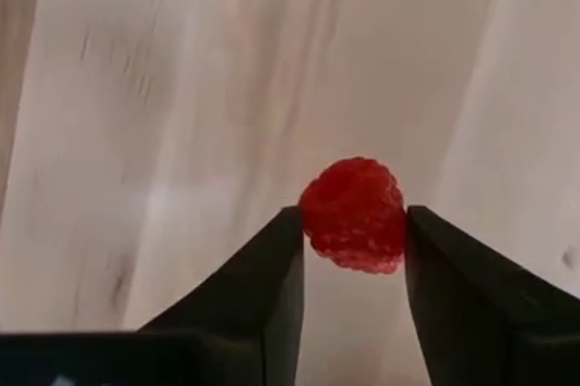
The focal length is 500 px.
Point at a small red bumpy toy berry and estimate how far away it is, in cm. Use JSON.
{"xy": [352, 205], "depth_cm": 10.6}
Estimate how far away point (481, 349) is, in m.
0.067
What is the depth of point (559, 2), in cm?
16.1
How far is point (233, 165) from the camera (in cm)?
16.3
